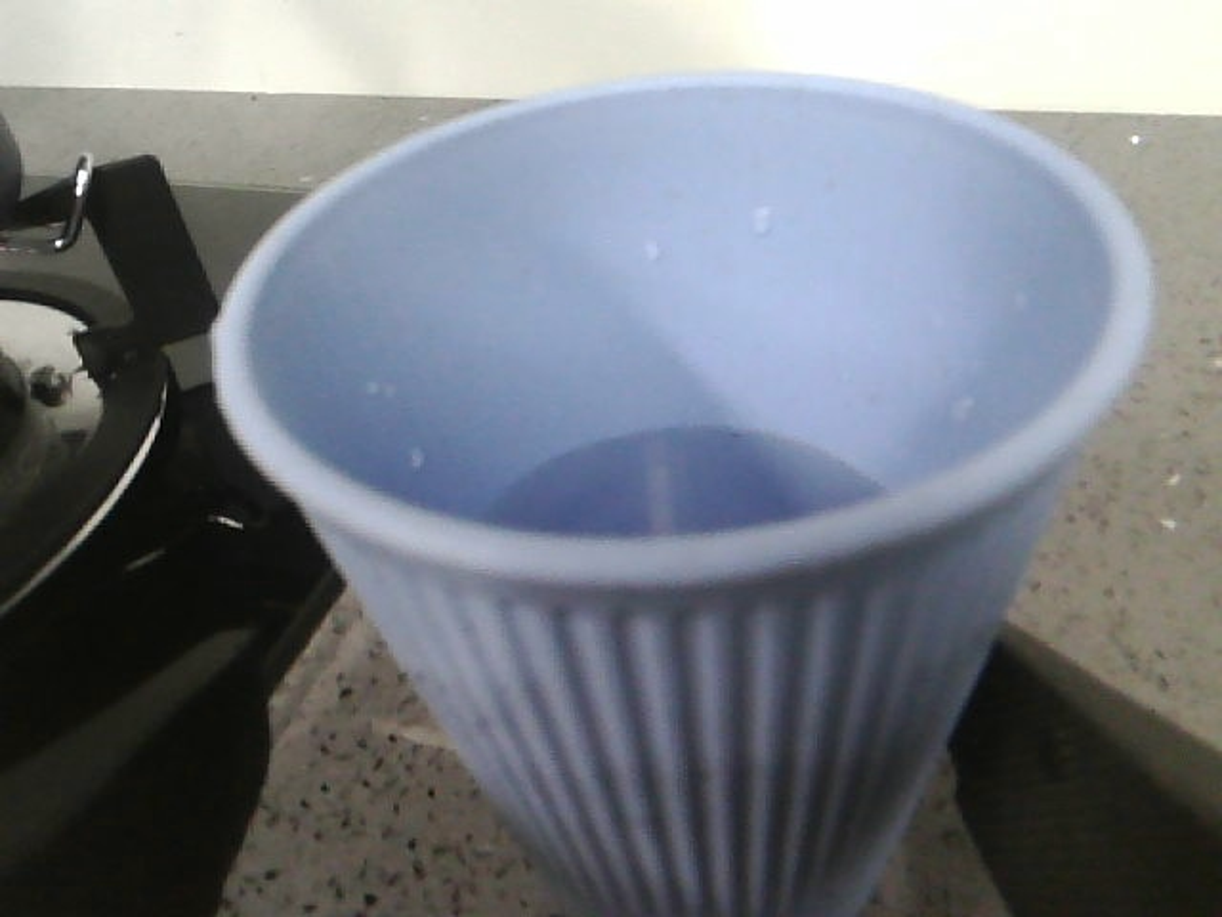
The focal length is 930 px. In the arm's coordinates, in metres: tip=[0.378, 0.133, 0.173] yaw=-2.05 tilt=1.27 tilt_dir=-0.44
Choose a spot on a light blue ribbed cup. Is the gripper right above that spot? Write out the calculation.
Light blue ribbed cup: pixel (867, 276)
Where the gripper would land: (665, 895)
Offset right in the picture ≈ 0.036 m
Offset up in the picture ≈ 0.030 m
Picture right, in the arm's axes = (cos(yaw), sin(yaw)) = (cos(-2.05), sin(-2.05)) = (-0.461, -0.887)
Picture up, in the arm's axes = (-sin(yaw), cos(yaw)) = (0.887, -0.461)
Move = offset right × picture right + offset up × picture up = 0.036 × (-0.461, -0.887) + 0.030 × (0.887, -0.461) = (0.010, -0.046) m
Goal = tip + move = (0.378, 0.133) + (0.010, -0.046) = (0.388, 0.087) m
Length of the move = √(0.010² + (-0.046)²) = 0.047 m
Lined up (within 0.02 m)? 0.047 ≥ 0.02, so no
